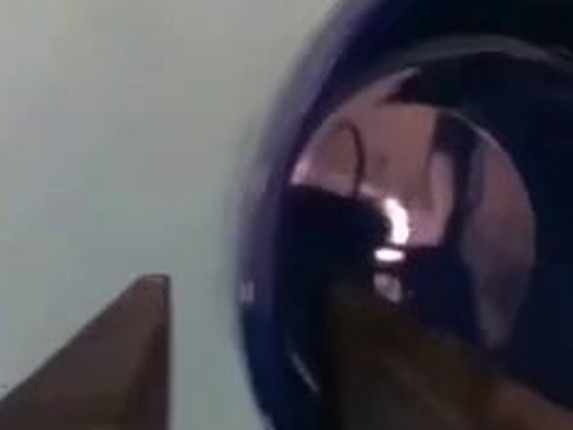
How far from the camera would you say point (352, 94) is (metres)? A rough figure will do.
0.16
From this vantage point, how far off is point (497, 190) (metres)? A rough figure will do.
0.17
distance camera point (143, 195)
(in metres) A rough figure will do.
0.17
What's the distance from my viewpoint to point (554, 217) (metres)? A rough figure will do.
0.17
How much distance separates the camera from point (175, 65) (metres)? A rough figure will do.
0.17
